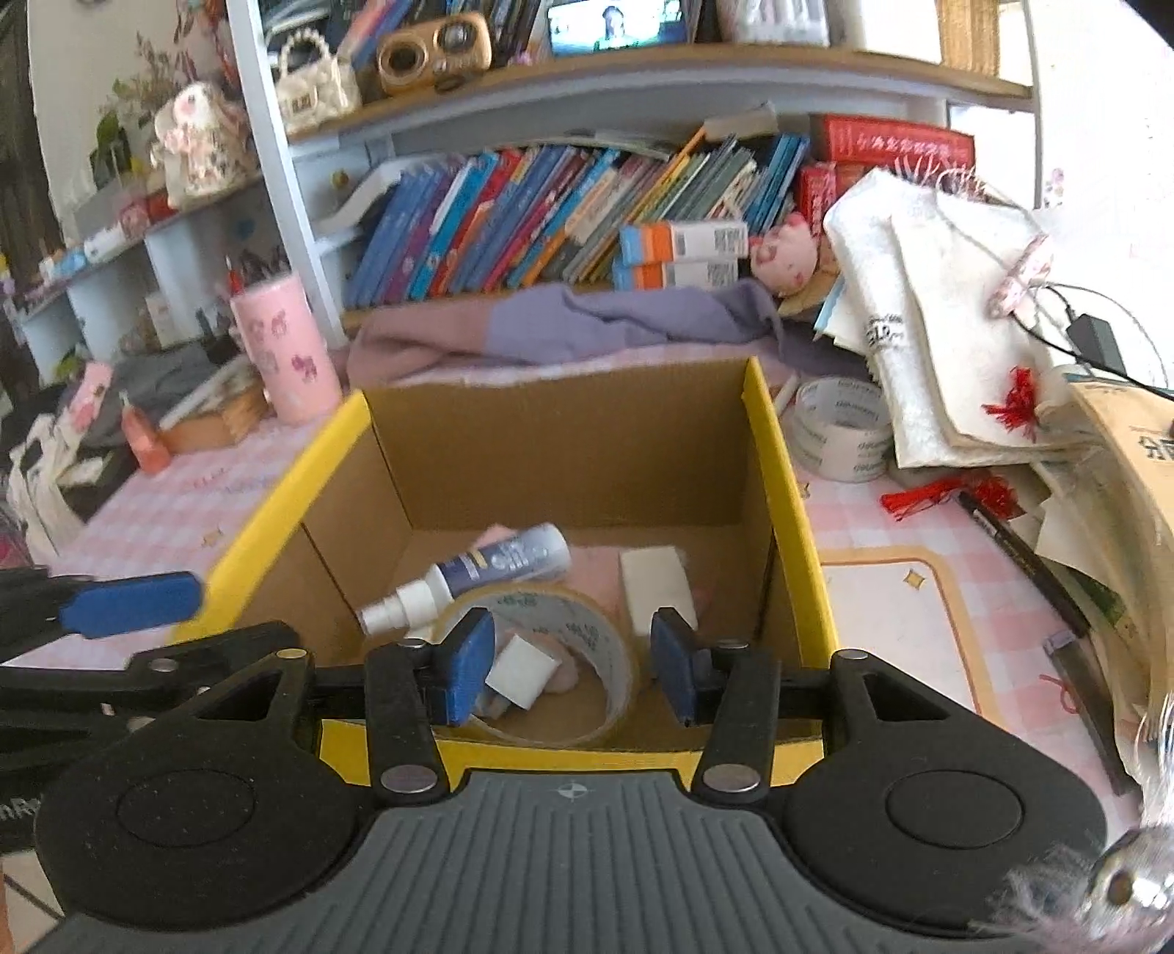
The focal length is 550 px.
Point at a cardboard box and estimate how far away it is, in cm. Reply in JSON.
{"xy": [778, 470], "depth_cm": 20.6}
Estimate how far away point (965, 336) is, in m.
0.332
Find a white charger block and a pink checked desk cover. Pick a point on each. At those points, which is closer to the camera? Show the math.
White charger block: at (655, 591), depth ≈ 24.7 cm
Pink checked desk cover: at (925, 588), depth ≈ 27.5 cm
Depths: 24.7 < 27.5
Answer: white charger block
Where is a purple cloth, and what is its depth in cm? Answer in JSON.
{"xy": [588, 331], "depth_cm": 56.9}
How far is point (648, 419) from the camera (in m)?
0.302
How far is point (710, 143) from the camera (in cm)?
55.0
